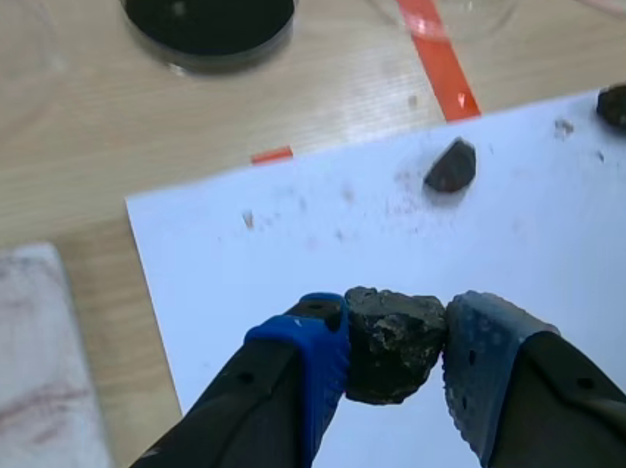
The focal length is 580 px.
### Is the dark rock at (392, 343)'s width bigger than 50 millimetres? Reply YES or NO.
NO

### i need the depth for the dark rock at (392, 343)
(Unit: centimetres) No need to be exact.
14 centimetres

